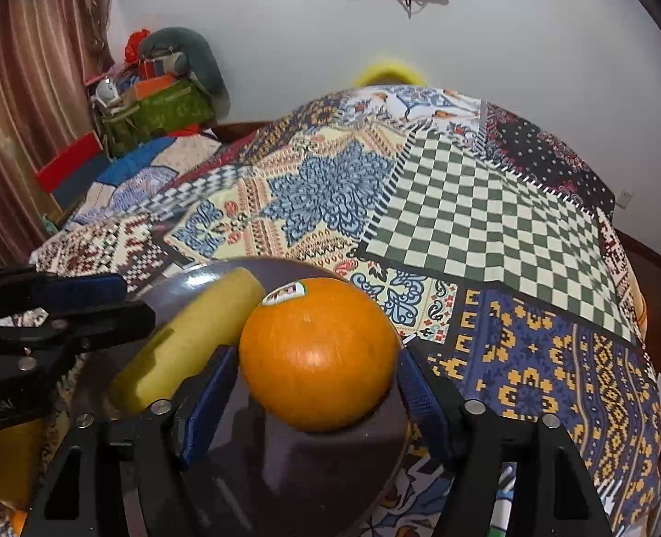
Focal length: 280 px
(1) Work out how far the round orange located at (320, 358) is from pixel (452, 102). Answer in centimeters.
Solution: 41.6
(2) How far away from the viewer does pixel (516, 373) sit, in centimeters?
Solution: 12.9
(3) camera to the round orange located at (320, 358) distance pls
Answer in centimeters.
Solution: 9.1
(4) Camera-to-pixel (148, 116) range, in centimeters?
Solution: 101.0
